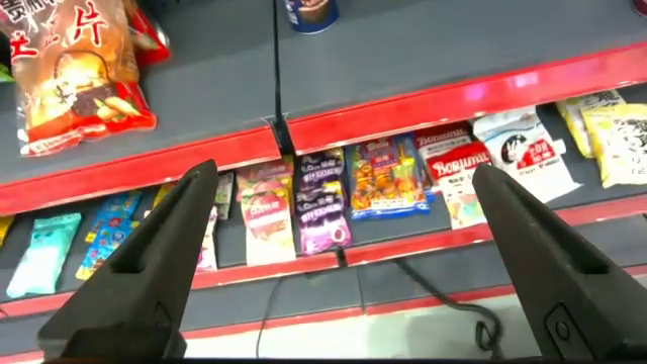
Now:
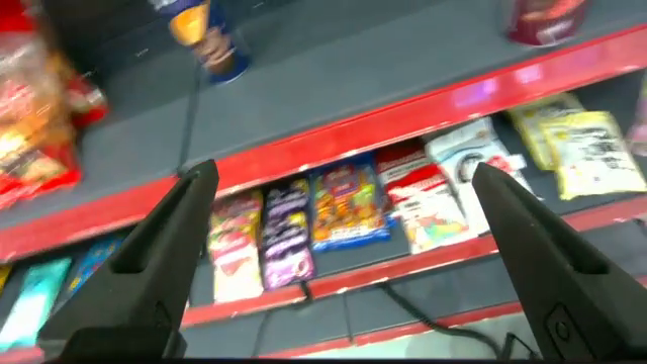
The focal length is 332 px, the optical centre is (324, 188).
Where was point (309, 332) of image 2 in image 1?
[322, 300]
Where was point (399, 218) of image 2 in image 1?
[441, 194]
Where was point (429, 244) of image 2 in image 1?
[469, 220]
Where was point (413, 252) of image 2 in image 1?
[453, 227]
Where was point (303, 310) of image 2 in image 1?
[316, 279]
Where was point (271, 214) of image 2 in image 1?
[305, 181]
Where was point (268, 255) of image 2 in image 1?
[302, 221]
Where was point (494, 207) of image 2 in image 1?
on the gripper
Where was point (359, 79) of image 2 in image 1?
[472, 42]
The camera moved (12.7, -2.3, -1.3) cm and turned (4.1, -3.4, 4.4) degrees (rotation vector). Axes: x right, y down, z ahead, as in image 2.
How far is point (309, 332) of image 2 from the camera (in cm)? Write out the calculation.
Same point in image 1: (322, 300)
Lens distortion: small
Without the rotation = (322, 300) rotated by (-4.1, 3.4, -4.4) degrees = (352, 326)
Disparity in x = 352 - 309 = 43 px
Pixels from centre = 352 - 324 = 28 px
Depth = (focal length · move right - pixels from centre · move ahead) / disparity = (332 · 12.7 - 28 · (-1.3)) / 43 = (4216.4 - (-36.4)) / 43 = 4252.8 / 43 = 98.9 cm
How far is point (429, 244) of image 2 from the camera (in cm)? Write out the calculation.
Same point in image 1: (469, 220)
Lens distortion: small
Without the rotation = (469, 220) rotated by (-4.1, 3.4, -4.4) degrees = (498, 233)
Disparity in x = 498 - 429 = 69 px
Pixels from centre = 498 - 324 = 174 px
Depth = (focal length · move right - pixels from centre · move ahead) / disparity = (332 · 12.7 - 174 · (-1.3)) / 69 = (4216.4 - (-226.2)) / 69 = 4442.6 / 69 = 64.4 cm
